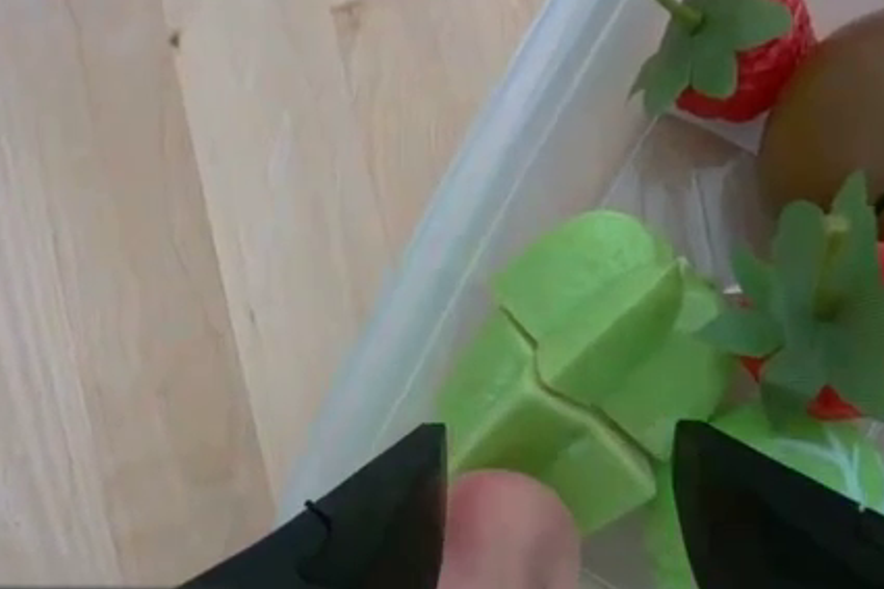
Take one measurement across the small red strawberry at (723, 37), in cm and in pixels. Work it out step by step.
True span ≈ 2.9 cm
Edge pixels: (667, 32), (812, 46)
Apparent span = sqrt((812 - 667)^2 + (46 - 32)^2) = 146 px
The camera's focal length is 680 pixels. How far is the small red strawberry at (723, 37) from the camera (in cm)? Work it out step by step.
Distance = focal length * true span / apparent span = 680 * 2.9 / 146 = 13.5 cm
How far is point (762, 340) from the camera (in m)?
0.109
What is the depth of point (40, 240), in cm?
18.9
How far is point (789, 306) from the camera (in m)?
0.107
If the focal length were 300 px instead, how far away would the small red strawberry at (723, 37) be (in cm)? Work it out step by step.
Distance = focal length * true span / apparent span = 300 * 2.9 / 146 = 6.0 cm
